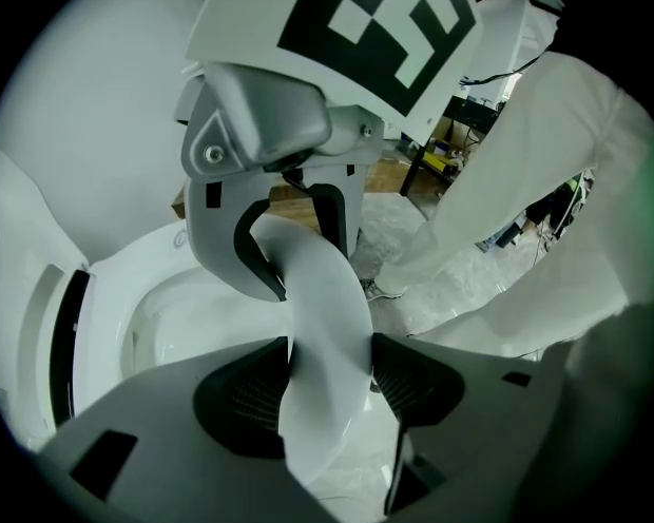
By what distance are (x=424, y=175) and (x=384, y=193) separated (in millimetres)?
447

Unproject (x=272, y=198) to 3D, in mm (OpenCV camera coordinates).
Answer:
(-318, -368, 870)

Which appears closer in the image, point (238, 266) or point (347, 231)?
point (238, 266)

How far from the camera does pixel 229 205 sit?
0.060 m

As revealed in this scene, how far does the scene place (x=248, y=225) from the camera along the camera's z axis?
73 millimetres

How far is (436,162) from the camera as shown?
3.077ft

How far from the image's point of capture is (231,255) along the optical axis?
0.073m

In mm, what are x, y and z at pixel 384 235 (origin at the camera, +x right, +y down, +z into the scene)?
(377, -170, 1004)

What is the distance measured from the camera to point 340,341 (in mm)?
84

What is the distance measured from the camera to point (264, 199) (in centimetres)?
6.9

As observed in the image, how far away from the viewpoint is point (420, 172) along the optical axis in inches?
46.82

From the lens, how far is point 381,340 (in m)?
0.081

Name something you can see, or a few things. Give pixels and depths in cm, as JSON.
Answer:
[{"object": "white toilet seat", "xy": [321, 339], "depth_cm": 8.6}]

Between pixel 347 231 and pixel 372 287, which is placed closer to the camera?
pixel 347 231

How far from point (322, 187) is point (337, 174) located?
0.012 metres

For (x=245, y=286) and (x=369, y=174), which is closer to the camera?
(x=245, y=286)

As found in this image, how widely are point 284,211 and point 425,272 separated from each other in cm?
74.5

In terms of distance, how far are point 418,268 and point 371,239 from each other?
50.5 centimetres
